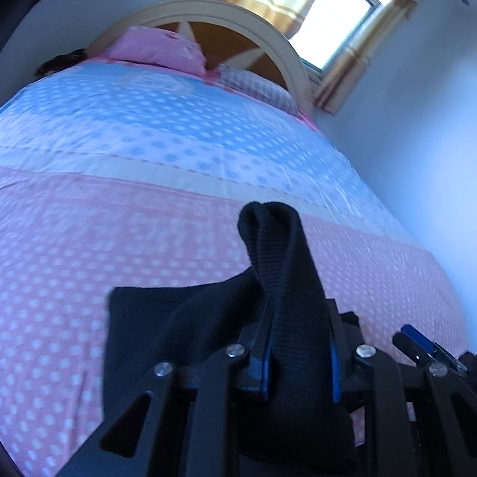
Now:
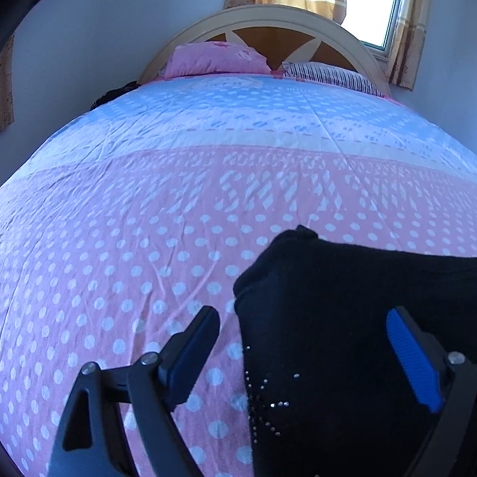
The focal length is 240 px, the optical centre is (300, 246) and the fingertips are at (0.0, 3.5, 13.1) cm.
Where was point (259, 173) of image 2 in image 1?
[159, 217]
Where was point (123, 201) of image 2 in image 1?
[60, 231]
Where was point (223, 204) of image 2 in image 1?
[132, 246]
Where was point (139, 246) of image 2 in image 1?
[75, 278]
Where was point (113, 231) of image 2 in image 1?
[55, 261]
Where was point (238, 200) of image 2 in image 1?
[142, 244]
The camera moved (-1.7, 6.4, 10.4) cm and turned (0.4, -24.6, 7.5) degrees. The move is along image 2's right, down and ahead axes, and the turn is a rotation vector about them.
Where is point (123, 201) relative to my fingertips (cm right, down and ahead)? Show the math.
Same point in image 1: (60, 231)
Lens distortion: too large to triangulate
Estimated depth ≈ 20.1 cm
Right of the camera ≈ -18.9 cm
Down from the camera ≈ -4.7 cm
From the fingertips = (right, down, depth) − fingertips = (-18.9, -4.7, 20.1) − (0.0, 3.5, 13.1) = (-18.9, -8.2, 7.0) cm
Between the fingers? no
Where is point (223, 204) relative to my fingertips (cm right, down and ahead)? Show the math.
Same point in image 1: (132, 246)
Lens distortion: too large to triangulate
Estimated depth ≈ 22.0 cm
Right of the camera ≈ -7.4 cm
Down from the camera ≈ -4.0 cm
From the fingertips = (right, down, depth) − fingertips = (-7.4, -4.0, 22.0) − (0.0, 3.5, 13.1) = (-7.4, -7.5, 8.9) cm
Between the fingers? no
